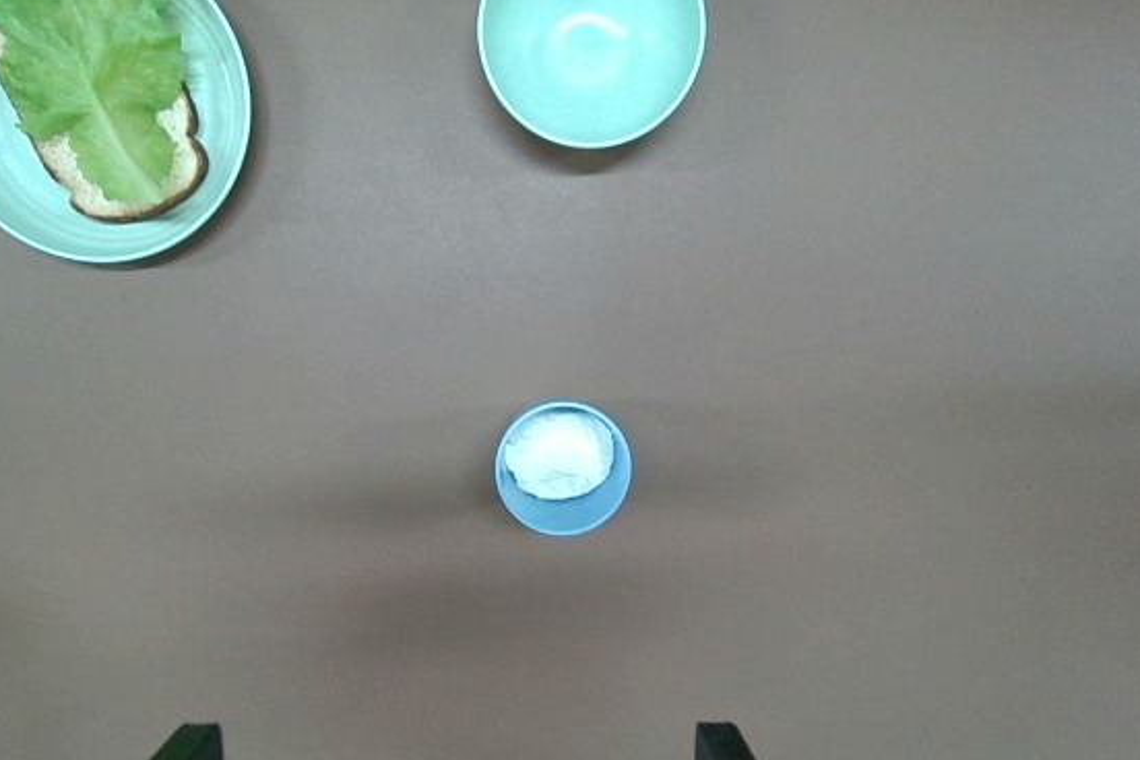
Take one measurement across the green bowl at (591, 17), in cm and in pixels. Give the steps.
Real size ~ 13.6 cm
Edges: (480, 41), (705, 41)
Apparent size = 705 - 480 = 225 px
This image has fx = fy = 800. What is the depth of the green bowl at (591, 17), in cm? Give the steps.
Depth = focal length * real size / apparent size = 800 * 13.6 / 225 = 48.4 cm
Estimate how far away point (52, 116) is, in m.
0.492
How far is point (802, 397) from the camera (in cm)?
56.4
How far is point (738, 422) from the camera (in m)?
0.566
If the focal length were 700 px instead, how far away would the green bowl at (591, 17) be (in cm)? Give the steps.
Depth = focal length * real size / apparent size = 700 * 13.6 / 225 = 42.3 cm
